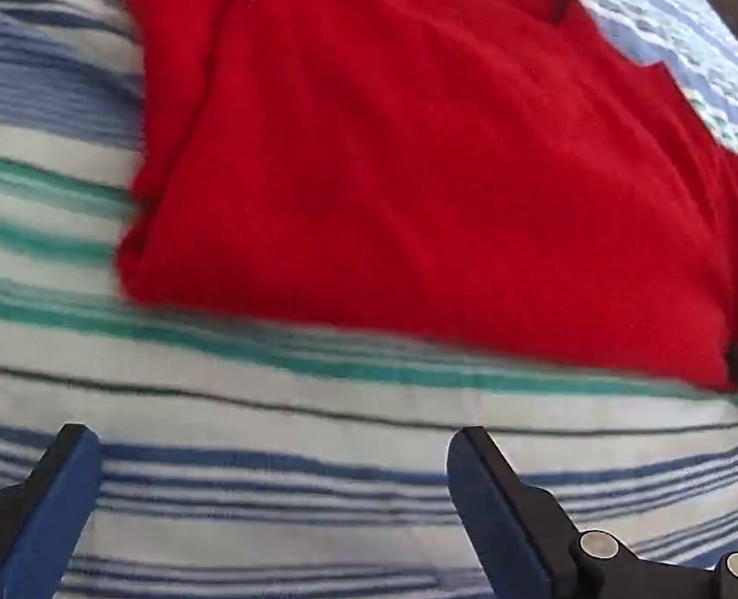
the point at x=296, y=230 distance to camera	0.150 metres.
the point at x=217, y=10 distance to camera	0.177 metres.
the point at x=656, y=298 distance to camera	0.213 metres.
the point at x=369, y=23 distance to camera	0.206 metres.
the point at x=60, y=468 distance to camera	0.080 metres.
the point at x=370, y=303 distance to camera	0.151 metres.
